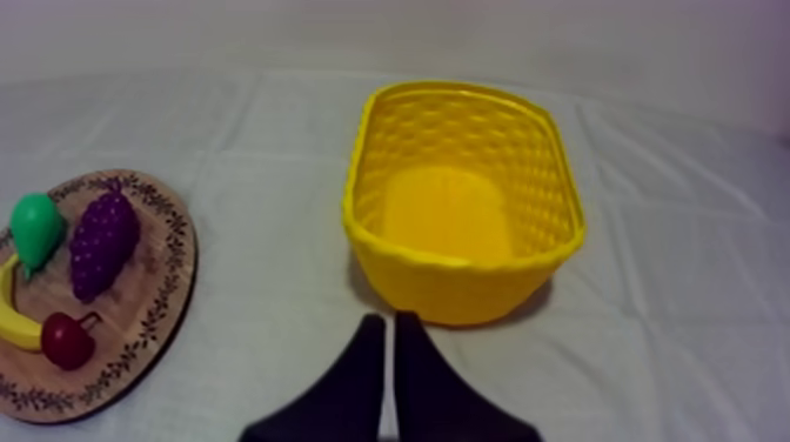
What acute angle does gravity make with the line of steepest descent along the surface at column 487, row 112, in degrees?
6
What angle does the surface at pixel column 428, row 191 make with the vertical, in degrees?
89
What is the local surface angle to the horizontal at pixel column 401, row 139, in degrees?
82
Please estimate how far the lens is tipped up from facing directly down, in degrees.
40
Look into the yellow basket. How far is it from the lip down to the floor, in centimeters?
10.6
